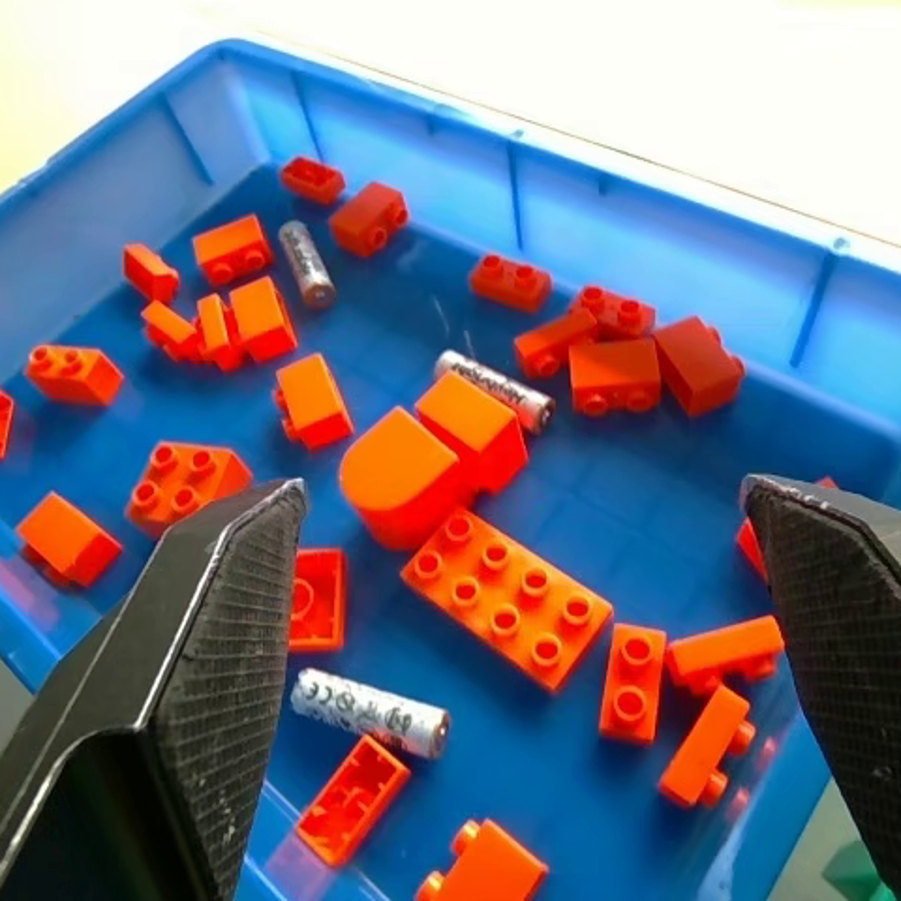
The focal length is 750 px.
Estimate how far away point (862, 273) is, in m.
0.213
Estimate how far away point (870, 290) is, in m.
0.215
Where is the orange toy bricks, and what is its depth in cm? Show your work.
Pixel: (509, 595)
Edge pixels: (432, 536), (585, 652)
Size in pixels = sqrt((585 - 432)^2 + (652 - 536)^2) = 192 px
Physical size: about 6.0 cm
Distance from the camera = focal length * physical size / size in pixels = 750 * 6.0 / 192 = 23.4 cm
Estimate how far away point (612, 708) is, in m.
0.196
